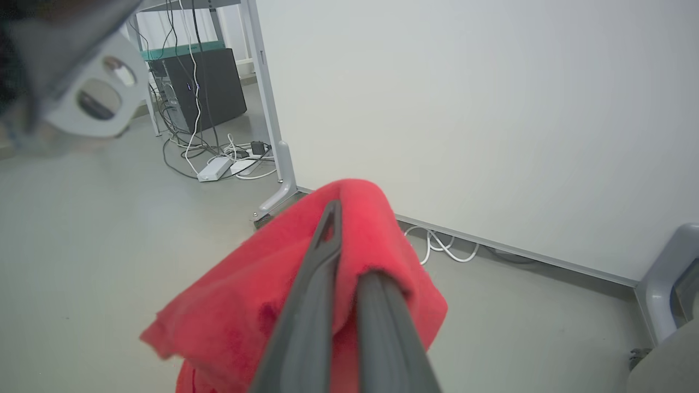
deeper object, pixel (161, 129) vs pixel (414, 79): Pixel (161, 129)
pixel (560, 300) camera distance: 60.0 centimeters
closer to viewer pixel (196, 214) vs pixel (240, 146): Pixel (196, 214)
